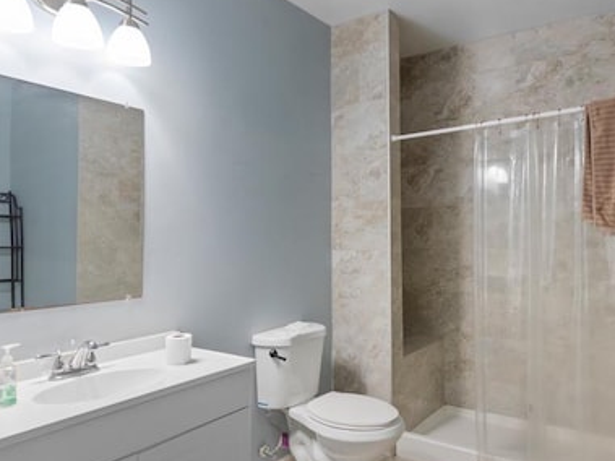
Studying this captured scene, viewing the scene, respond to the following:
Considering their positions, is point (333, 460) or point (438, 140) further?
point (438, 140)

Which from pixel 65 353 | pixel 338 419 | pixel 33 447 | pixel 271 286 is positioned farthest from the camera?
pixel 271 286

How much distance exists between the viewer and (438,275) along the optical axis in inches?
125

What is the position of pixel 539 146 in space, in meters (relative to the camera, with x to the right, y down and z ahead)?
(1.14, -0.41, 2.21)

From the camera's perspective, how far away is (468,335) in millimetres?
3051

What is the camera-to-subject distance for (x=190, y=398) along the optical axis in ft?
5.22

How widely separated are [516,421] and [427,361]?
2.09 ft

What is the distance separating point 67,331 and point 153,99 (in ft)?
2.97

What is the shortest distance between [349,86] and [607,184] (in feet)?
4.84

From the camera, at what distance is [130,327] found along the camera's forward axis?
6.13 feet

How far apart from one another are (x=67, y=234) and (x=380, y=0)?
1.90 m

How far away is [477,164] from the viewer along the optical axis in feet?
7.99

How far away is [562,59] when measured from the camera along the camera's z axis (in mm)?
2643

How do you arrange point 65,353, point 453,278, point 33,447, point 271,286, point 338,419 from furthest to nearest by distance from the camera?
point 453,278 > point 271,286 > point 338,419 > point 65,353 > point 33,447

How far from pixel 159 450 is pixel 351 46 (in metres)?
2.25

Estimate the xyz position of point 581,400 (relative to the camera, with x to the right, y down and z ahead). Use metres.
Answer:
(1.28, 0.79, 2.10)

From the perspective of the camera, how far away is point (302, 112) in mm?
2637

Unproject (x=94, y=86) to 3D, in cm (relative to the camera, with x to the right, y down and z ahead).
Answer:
(-74, -51, 178)

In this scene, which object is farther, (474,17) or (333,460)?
(474,17)

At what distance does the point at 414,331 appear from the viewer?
126 inches

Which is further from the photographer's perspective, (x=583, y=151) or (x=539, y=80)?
(x=539, y=80)

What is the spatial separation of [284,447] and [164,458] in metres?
1.11

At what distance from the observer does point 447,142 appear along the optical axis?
3137 mm
